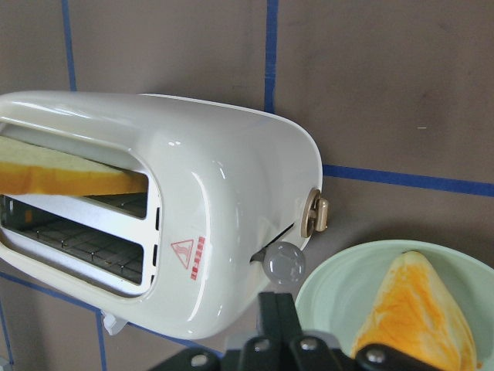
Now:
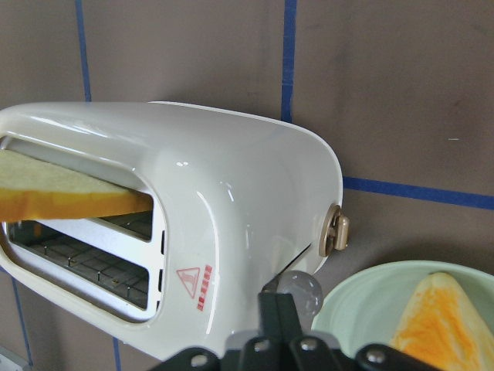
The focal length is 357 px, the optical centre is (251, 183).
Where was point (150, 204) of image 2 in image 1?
[143, 185]
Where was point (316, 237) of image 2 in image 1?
[298, 219]
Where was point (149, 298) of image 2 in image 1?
[143, 273]
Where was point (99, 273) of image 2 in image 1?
[92, 255]
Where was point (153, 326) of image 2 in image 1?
[148, 299]
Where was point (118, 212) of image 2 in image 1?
[114, 192]
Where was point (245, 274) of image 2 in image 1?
[235, 244]
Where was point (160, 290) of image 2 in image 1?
[154, 264]
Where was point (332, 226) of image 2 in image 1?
[312, 208]
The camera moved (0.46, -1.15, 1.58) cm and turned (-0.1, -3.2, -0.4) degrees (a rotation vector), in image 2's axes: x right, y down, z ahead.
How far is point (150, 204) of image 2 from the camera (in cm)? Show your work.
In image 1: (143, 185)
Lens distortion: small
With the camera's turn undone = (143, 185) rotated by (0.1, 3.2, 0.4) degrees = (164, 184)
Disparity in y = 184 - 204 = -20 px
Pixels from centre = 184 - 183 = 1 px
Depth = (focal length * move down - pixels from centre * move ahead) / disparity = (357 * (-1.15) - 1 * 1.58) / (-20) = (-410.55 - 1.58) / (-20) = -412.13 / (-20) = 20.6 cm
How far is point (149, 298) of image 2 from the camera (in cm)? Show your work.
In image 1: (143, 273)
Lens distortion: small
With the camera's turn undone = (143, 273) rotated by (0.1, 3.2, 0.4) degrees = (164, 270)
Disparity in y = 270 - 298 = -28 px
Pixels from centre = 270 - 183 = 87 px
Depth = (focal length * move down - pixels from centre * move ahead) / disparity = (357 * (-1.15) - 87 * 1.58) / (-28) = (-410.55 - 137.46) / (-28) = -548.01 / (-28) = 19.6 cm
